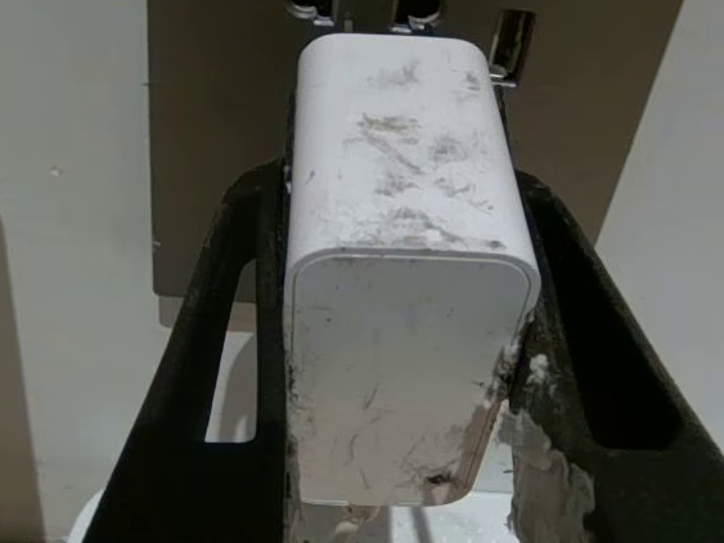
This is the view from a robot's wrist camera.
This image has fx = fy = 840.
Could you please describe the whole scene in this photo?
A scuffed white block with rounded edges, which looks like a power adapter, is held between two black gripper fingers. Behind it is a grey-brown panel with metal-lined slots, set against a pale surface. Some whitish, torn-looking material clings to the gripper finger on the right.
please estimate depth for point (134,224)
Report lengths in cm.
Approx. 16.8 centimeters.
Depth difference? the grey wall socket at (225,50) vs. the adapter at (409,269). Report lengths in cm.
Approx. 4.0 centimeters.
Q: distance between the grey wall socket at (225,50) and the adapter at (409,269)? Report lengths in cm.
Approx. 6.2 centimeters.
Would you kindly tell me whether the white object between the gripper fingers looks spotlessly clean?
No, it has dark smudges and scuff marks on it.
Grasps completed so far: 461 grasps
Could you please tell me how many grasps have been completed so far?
So far, 461 grasps have been completed.
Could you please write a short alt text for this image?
A black two-fingered gripper holds a smudged white block in front of a grey-brown panel with metal-lined slots.
